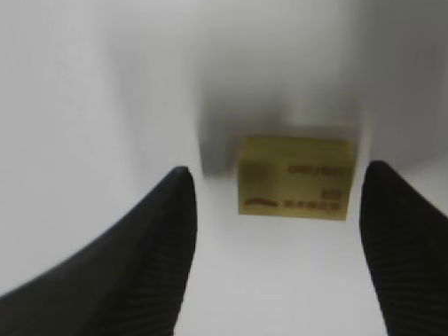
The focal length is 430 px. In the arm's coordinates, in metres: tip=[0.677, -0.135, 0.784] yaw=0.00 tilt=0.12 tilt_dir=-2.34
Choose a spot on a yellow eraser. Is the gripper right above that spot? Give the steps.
Yellow eraser: pixel (291, 176)
Spot straight below the gripper: (280, 198)
Error right in the image ≈ 0.003 m
Error up in the image ≈ 0.008 m
Image right, in the arm's axes = (cos(yaw), sin(yaw)) = (cos(0.00), sin(0.00)) = (1.000, 0.000)
Image up, in the arm's axes = (-sin(yaw), cos(yaw)) = (0.000, 1.000)
Move = error right * image right + error up * image up = 0.003 * (1.000, 0.000) + 0.008 * (0.000, 1.000) = (0.003, 0.008) m
Target = tip + move = (0.677, -0.135) + (0.003, 0.008) = (0.680, -0.127) m
Length of the move = sqrt(0.003^2 + 0.008^2) = 0.009 m
Lined up (within 0.02 m)? 0.009 < 0.02, so yes
